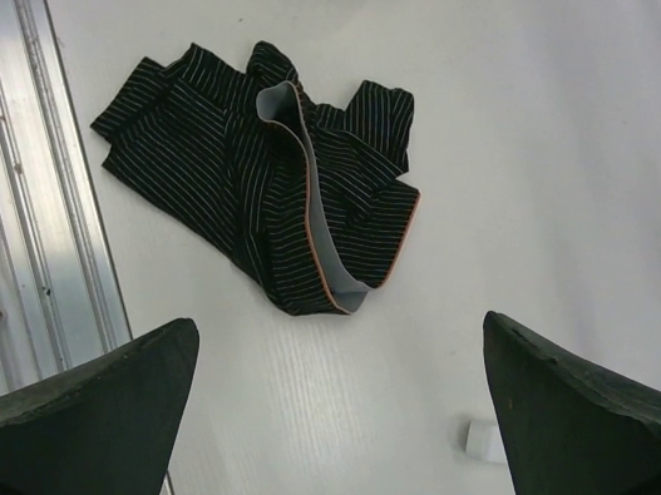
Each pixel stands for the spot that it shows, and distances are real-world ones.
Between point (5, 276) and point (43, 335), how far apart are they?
0.151 feet

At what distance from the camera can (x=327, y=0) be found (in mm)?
426

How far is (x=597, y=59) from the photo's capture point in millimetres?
499

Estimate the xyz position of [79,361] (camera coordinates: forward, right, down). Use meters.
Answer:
(0.342, -0.170, 0.078)

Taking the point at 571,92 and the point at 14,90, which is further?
the point at 571,92

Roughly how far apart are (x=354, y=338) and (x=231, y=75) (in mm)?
222

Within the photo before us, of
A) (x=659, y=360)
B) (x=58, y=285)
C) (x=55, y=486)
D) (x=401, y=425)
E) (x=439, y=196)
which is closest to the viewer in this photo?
(x=55, y=486)

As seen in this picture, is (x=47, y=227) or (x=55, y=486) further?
(x=47, y=227)

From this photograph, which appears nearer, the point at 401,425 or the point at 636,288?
the point at 401,425

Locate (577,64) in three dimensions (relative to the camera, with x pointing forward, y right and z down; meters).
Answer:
(0.491, 0.250, -0.185)

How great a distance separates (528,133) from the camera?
1.520ft

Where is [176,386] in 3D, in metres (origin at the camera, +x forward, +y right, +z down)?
(0.133, -0.041, 0.037)

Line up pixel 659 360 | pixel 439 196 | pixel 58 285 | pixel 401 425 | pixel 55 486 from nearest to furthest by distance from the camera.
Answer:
pixel 55 486 < pixel 58 285 < pixel 401 425 < pixel 439 196 < pixel 659 360

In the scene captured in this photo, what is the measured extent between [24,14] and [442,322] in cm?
38.8

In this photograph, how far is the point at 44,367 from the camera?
0.336 meters

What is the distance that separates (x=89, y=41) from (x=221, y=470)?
0.325 meters

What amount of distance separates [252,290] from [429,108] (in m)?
0.222

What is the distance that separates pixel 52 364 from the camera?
33.7 cm

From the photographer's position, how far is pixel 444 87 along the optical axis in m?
0.445

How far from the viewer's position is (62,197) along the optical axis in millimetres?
353

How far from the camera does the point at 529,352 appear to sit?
10.7 cm

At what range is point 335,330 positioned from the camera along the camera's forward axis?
0.390 metres

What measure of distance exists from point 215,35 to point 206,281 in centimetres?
19.3
